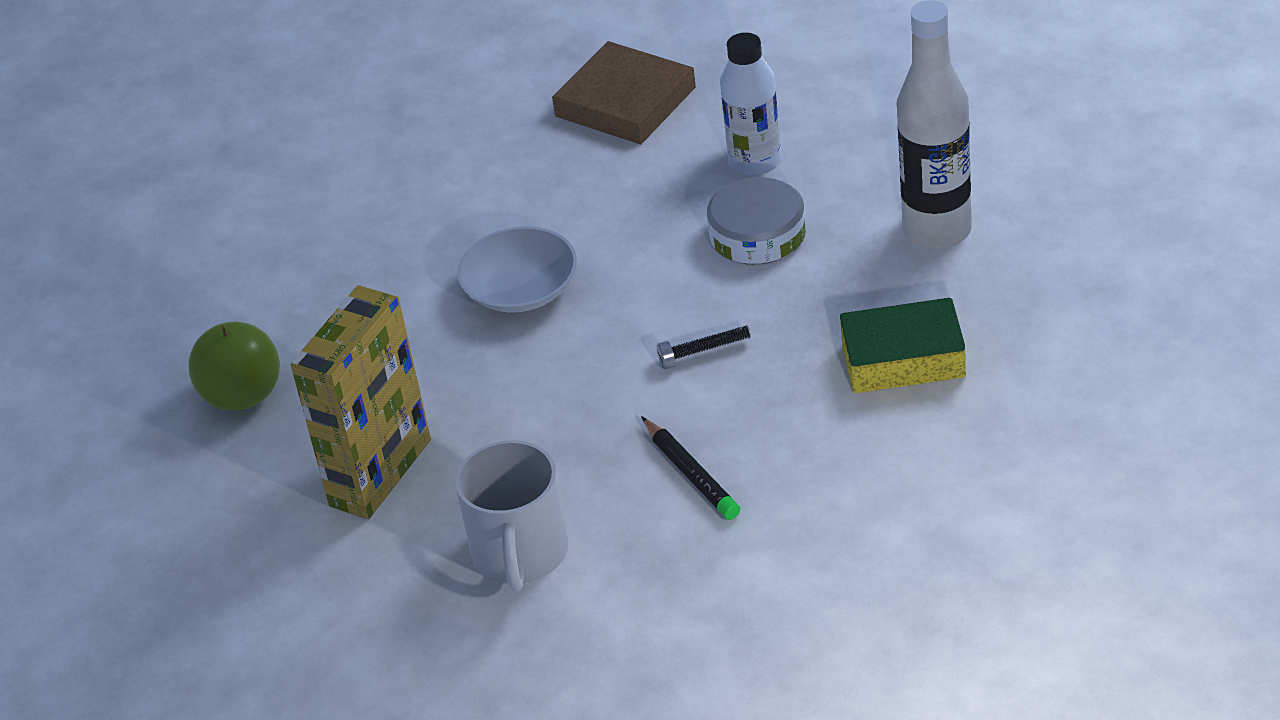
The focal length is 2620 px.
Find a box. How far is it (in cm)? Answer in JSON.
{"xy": [362, 401], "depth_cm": 204.4}
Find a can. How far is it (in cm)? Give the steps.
Position in the image: (756, 220)
Opposite edges: (708, 226), (804, 214)
Size in the image = sqrt((804 - 708)**2 + (226 - 214)**2) = 97 px
Physical size ~ 8.4 cm
Depth = focal length * physical size / size in the image = 2620 * 8.4 / 97 = 226.9 cm
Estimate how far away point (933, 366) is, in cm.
213.5
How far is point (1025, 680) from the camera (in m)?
1.915
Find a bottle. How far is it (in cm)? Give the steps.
Position in the image: (933, 137)
Opposite edges: (898, 125), (968, 123)
Size in the image = sqrt((968 - 898)**2 + (125 - 123)**2) = 70 px
Physical size ~ 5.8 cm
Depth = focal length * physical size / size in the image = 2620 * 5.8 / 70 = 217.1 cm
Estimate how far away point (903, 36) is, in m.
2.491
